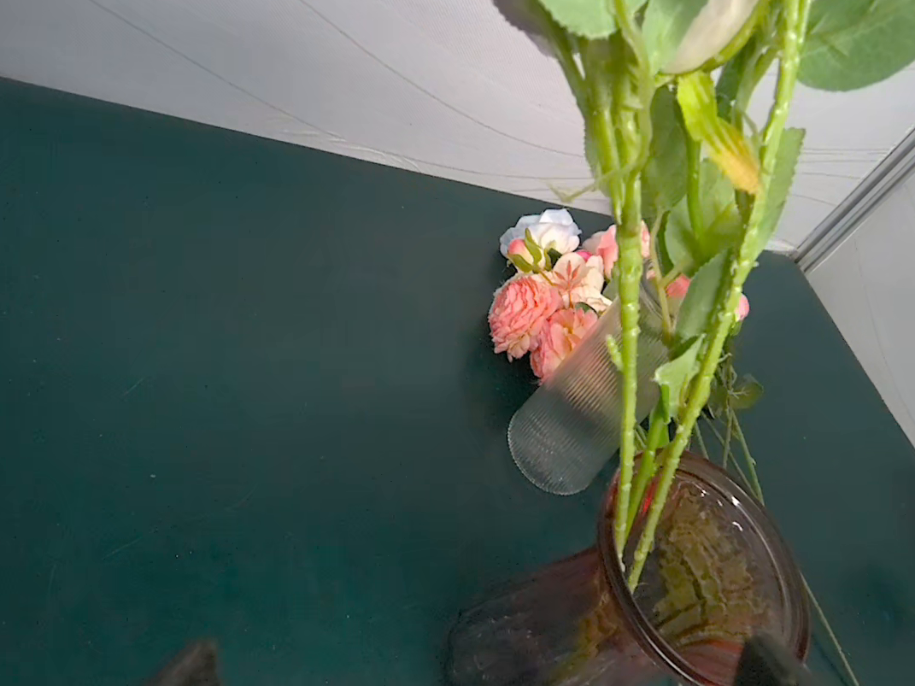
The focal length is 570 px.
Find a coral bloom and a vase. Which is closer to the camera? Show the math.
Coral bloom: pixel (521, 306), depth ≈ 51.0 cm
Vase: pixel (566, 640), depth ≈ 27.7 cm
Comparison: 27.7 < 51.0
Closer to the camera: vase
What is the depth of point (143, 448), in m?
0.39
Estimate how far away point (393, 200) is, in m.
0.63
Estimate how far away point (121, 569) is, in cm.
34.4
